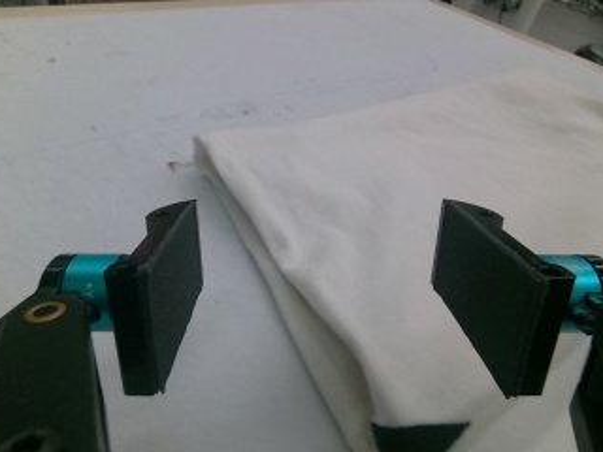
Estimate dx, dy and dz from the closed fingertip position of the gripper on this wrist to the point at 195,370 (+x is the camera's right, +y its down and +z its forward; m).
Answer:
(-0.041, 0.043, 0.026)

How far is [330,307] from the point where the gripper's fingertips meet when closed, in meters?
0.061

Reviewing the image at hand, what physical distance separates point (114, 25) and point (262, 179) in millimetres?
246

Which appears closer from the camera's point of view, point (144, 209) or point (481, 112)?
point (144, 209)

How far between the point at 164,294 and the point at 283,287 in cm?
9.6

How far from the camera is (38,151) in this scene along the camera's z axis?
21.1 centimetres

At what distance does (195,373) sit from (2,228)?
109 millimetres

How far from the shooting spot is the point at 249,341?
0.152 meters

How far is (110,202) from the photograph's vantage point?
0.192 metres

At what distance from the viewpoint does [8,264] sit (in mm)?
157

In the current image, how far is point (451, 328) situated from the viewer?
171 mm

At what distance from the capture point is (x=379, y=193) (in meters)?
0.233

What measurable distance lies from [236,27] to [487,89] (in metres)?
0.242

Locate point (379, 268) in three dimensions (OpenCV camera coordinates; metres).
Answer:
(0.036, 0.020, 0.190)

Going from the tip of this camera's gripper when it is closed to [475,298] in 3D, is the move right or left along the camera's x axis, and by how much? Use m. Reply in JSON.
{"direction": "right", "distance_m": 0.035}

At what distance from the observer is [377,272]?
18.8cm

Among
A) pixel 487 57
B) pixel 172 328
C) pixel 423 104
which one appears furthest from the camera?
pixel 487 57

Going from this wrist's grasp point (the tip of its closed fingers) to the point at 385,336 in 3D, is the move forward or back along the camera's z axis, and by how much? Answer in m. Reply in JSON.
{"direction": "forward", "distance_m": 0.049}

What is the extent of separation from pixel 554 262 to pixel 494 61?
433mm

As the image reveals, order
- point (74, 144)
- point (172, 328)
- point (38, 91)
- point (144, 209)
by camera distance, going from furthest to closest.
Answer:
point (38, 91) → point (74, 144) → point (144, 209) → point (172, 328)

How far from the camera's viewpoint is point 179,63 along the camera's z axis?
31.7 cm

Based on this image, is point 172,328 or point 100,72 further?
point 100,72

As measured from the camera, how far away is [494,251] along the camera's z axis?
0.087 m

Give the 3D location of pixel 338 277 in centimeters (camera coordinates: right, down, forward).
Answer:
(1.6, 2.3, 18.2)

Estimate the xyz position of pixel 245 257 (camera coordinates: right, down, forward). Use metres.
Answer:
(-0.025, 0.014, 0.182)

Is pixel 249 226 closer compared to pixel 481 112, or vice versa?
pixel 249 226

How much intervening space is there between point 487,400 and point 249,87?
250 millimetres
